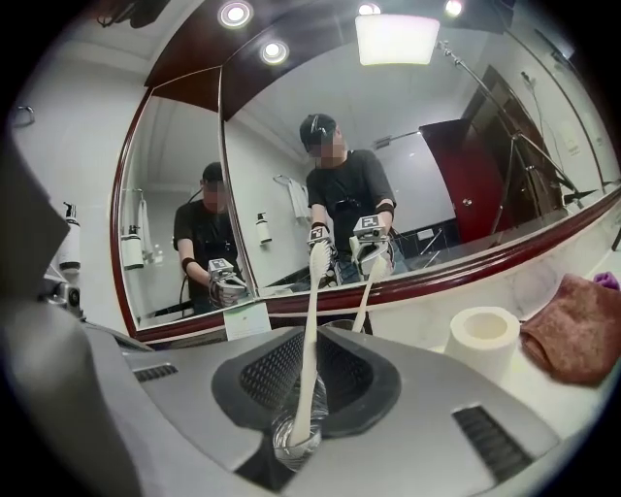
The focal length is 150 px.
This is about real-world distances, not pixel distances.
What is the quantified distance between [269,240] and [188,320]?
1.810ft

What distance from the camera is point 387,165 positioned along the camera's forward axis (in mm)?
1833

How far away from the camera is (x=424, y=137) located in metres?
1.044

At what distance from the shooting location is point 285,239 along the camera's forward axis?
1.006 meters

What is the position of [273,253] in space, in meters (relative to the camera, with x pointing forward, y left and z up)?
(0.853, 0.234, -0.014)

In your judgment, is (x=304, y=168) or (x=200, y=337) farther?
(x=304, y=168)

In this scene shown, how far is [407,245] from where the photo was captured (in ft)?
6.706

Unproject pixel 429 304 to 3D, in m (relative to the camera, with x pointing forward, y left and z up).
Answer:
(0.163, -0.161, -0.073)

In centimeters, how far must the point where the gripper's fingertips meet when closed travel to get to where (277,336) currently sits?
2.3

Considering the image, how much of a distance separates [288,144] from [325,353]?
1789 mm

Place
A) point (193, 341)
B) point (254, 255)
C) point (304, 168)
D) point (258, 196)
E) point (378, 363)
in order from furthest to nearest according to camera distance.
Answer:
point (304, 168) → point (258, 196) → point (254, 255) → point (193, 341) → point (378, 363)

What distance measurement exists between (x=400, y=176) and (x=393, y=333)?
91.68 inches

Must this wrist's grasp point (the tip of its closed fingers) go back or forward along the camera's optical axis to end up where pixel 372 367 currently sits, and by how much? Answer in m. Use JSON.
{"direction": "back", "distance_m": 0.056}

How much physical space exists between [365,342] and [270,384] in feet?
0.192

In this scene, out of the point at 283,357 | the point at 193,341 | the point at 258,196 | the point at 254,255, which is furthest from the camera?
the point at 258,196

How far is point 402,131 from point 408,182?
2.315 ft

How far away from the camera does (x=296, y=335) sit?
95 mm

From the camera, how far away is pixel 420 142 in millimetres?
1364

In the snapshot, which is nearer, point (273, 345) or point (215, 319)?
point (273, 345)

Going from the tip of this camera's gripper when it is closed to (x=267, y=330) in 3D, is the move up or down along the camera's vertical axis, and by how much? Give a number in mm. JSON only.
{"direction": "down", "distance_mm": 82}

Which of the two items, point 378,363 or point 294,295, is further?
point 294,295

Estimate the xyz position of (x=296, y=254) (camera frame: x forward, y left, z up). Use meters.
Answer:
(1.084, 0.120, -0.025)

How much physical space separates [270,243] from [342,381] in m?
0.838

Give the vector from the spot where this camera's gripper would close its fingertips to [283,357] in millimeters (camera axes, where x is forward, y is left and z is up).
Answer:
(-32, 10, -10)

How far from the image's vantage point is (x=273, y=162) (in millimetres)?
1128

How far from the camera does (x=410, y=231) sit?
196.1cm

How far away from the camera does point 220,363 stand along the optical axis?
1.86 inches
